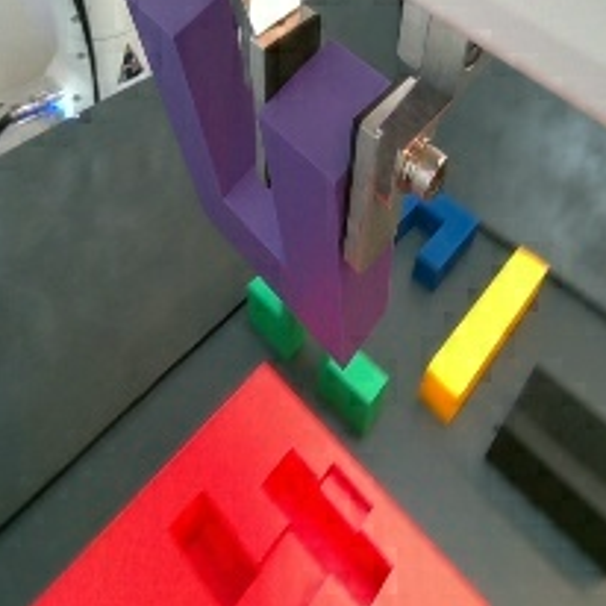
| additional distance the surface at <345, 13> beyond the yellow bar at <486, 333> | 13.2 centimetres |
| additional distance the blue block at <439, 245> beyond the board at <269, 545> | 21.7 centimetres |
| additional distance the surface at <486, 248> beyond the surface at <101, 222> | 18.2 centimetres |
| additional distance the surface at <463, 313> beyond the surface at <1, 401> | 16.2 centimetres |
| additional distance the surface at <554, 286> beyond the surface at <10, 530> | 19.1 centimetres |
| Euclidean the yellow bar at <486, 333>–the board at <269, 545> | 28.1 centimetres |
